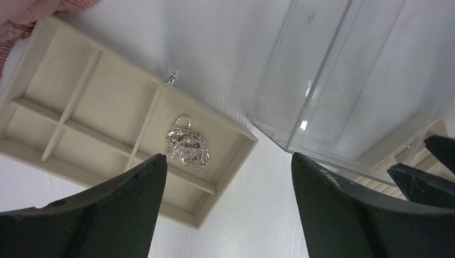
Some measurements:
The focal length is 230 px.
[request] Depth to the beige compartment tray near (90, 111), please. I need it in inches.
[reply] 9
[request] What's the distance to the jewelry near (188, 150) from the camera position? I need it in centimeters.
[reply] 27
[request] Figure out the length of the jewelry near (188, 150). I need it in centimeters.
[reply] 6
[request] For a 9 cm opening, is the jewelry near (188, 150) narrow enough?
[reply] yes
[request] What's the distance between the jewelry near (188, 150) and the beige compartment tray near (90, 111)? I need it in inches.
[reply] 4
